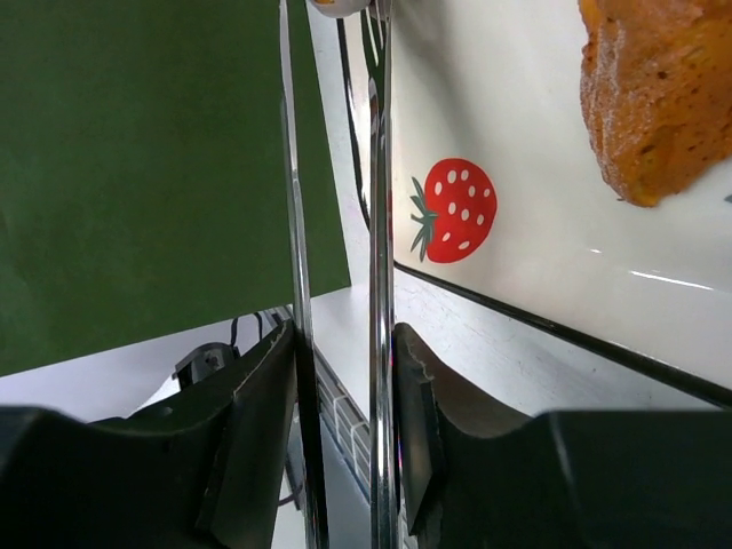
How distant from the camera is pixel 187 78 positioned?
27.1 cm

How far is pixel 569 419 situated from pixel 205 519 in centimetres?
5.6

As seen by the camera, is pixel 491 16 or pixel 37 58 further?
pixel 37 58

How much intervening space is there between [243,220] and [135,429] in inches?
10.02

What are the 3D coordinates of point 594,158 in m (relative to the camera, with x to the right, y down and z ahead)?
(0.065, -0.035, 0.127)

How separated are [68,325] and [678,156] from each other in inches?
12.30

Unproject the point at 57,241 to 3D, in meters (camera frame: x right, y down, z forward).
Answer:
(-0.181, -0.023, 0.259)

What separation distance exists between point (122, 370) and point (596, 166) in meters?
0.931

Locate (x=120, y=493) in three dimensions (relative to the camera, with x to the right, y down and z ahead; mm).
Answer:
(-26, 22, 46)

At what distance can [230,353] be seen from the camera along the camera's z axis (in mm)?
611

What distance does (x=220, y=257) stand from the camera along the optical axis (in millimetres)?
303

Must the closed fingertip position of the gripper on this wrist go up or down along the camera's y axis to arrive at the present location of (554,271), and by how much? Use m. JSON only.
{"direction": "up", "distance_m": 0.020}

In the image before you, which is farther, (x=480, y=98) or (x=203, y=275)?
(x=203, y=275)

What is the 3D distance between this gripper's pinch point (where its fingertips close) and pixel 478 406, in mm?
74

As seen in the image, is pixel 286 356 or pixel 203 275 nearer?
pixel 286 356

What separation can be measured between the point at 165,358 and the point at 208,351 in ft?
1.139

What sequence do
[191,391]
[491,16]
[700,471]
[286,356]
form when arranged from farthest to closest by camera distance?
[491,16] > [286,356] > [191,391] > [700,471]

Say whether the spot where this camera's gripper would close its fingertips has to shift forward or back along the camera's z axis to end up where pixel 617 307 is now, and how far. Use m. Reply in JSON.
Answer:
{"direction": "back", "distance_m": 0.019}

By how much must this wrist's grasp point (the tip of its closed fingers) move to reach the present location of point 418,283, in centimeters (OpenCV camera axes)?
(3.5, -1.6, 9.9)

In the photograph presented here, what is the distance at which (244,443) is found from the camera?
0.264ft

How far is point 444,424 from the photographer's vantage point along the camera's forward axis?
0.224ft

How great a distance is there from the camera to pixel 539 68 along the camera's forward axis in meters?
0.138

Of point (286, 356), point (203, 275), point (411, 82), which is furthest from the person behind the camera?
point (203, 275)

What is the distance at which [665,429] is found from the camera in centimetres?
3.4

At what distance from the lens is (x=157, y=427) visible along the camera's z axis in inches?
2.45

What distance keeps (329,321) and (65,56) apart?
27.9 cm

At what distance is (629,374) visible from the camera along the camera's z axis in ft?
0.445
